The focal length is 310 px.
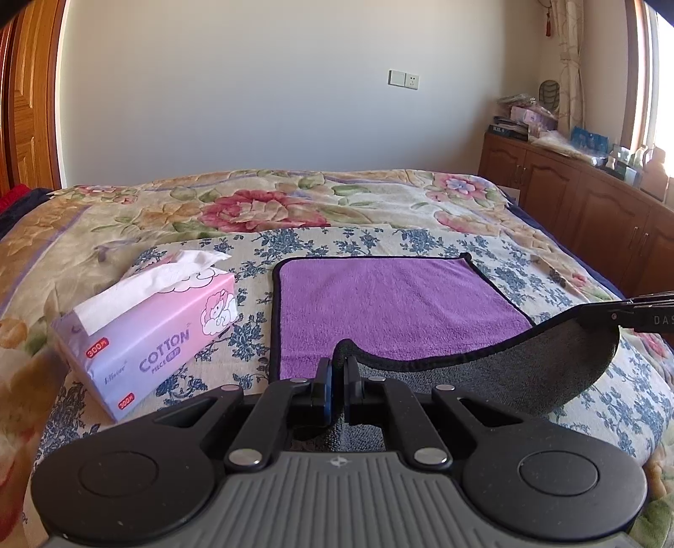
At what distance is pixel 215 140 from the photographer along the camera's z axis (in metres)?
1.325

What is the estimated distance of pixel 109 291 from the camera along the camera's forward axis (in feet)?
0.525

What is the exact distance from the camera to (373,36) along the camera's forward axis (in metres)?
1.174

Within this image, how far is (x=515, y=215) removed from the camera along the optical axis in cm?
79.0

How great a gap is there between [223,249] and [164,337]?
9.65 inches

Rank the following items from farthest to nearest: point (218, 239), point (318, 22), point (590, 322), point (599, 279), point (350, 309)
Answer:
point (318, 22) → point (599, 279) → point (218, 239) → point (350, 309) → point (590, 322)

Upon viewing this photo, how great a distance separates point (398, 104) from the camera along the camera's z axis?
4.621ft

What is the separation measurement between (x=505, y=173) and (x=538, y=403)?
166.9 centimetres

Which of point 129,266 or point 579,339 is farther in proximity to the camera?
point 129,266

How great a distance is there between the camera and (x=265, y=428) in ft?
0.230

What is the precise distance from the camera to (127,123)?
1.135 meters

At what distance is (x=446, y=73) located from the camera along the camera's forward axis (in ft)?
4.378

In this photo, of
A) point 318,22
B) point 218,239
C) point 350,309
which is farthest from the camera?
point 318,22

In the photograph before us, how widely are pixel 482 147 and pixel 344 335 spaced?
5.993 ft

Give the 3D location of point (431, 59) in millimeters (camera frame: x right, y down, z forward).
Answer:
(483, -1238, 1282)

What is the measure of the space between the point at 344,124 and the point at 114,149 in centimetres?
121.8

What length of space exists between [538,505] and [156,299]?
23.2 cm

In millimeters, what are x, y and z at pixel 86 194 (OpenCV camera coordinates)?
(-662, -256, 588)

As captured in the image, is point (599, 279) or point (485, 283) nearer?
point (485, 283)

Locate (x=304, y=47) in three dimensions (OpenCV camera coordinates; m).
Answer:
(-0.172, -1.171, 1.156)

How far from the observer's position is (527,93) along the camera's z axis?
1433mm

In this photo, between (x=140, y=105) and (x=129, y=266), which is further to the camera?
(x=140, y=105)

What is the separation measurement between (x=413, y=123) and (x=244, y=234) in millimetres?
1415
